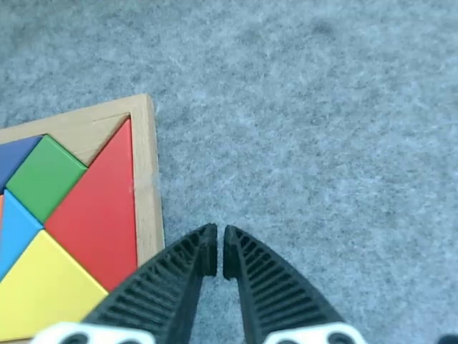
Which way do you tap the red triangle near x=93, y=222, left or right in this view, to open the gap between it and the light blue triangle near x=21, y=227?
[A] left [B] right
B
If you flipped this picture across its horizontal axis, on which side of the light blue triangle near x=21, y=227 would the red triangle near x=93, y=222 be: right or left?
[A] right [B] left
A
